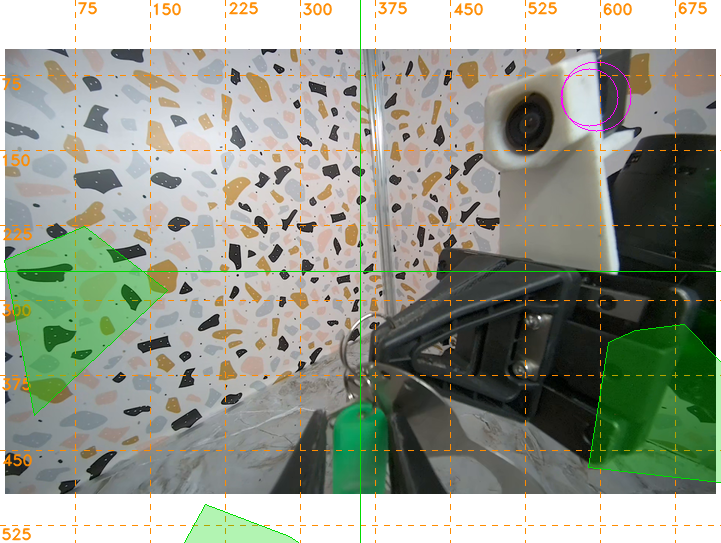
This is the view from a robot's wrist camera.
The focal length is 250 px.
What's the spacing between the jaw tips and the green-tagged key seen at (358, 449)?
8 millimeters
